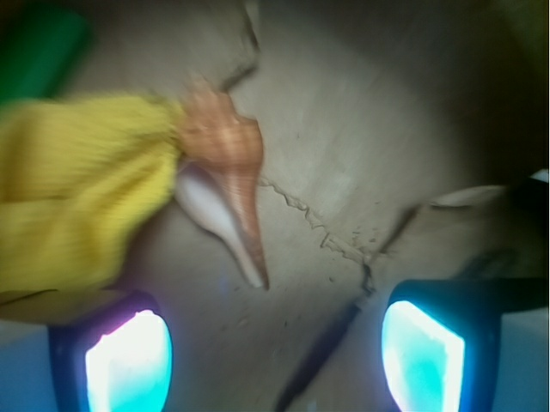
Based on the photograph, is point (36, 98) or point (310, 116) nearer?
point (36, 98)

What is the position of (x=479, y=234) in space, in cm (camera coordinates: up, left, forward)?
(-1.2, -10.6, 13.2)

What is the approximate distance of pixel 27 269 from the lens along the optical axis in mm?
64

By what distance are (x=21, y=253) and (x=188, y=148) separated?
2.07 inches

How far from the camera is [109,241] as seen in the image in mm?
74

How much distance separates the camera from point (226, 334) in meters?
0.120

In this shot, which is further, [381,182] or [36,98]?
[381,182]

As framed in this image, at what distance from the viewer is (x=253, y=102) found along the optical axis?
11.9 cm

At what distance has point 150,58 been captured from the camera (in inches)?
4.32

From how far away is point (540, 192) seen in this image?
12.5cm

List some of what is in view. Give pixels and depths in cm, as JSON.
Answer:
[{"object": "small elongated spiral sea shell", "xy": [228, 175], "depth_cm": 9.4}, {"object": "yellow ribbed cloth", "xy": [76, 189], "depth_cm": 7.4}]

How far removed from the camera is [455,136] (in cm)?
13.3

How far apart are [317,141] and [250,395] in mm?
117

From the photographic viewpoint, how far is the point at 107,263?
7.2 centimetres

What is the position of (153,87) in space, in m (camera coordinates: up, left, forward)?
(0.048, 0.043, 0.110)

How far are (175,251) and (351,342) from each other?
3.51 inches

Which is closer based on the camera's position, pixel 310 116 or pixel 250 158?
pixel 250 158

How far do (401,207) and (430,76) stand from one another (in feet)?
0.203
